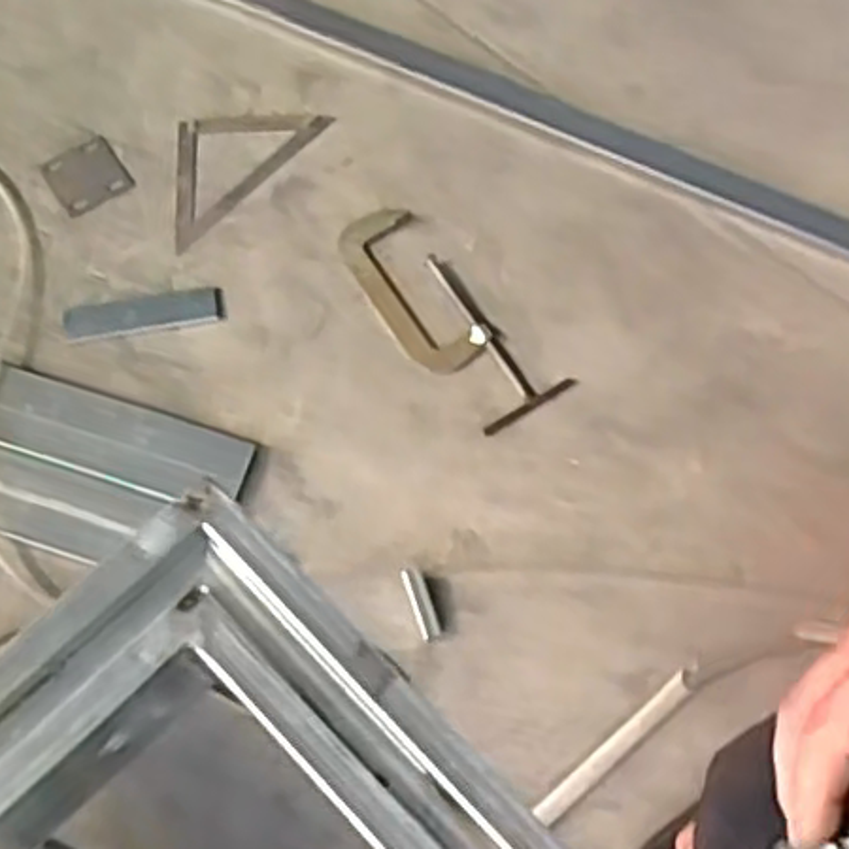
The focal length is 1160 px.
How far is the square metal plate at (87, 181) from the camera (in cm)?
161.6
